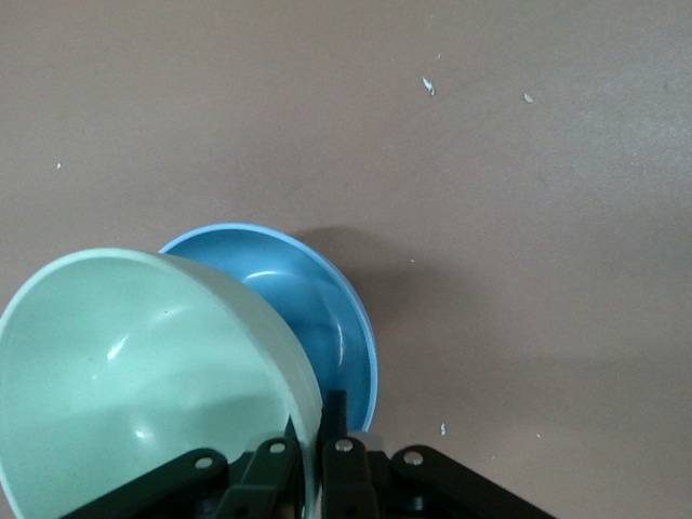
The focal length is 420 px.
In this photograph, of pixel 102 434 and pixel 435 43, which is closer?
pixel 102 434

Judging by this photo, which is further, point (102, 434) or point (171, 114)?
point (171, 114)

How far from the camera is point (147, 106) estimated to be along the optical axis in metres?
0.255

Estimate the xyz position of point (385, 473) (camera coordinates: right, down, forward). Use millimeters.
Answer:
(10, 55, 109)

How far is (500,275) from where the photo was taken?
21.1 cm

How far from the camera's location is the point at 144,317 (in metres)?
0.181

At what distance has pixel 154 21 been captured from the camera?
24.8 centimetres

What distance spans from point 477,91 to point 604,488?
0.205m

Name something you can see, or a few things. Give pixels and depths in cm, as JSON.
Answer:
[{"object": "blue bowl", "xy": [308, 309], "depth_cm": 22.1}, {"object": "green bowl", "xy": [142, 368], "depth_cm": 18.6}]

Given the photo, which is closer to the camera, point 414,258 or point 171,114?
point 414,258

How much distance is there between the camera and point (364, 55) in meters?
0.218

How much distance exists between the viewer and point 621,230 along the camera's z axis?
194mm

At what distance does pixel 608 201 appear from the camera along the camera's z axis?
0.194 metres

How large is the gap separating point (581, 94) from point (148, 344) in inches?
8.99

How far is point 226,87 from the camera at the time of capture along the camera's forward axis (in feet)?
0.789

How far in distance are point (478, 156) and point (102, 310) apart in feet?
0.608

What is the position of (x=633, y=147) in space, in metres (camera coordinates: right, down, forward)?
(0.130, -0.052, 0.189)
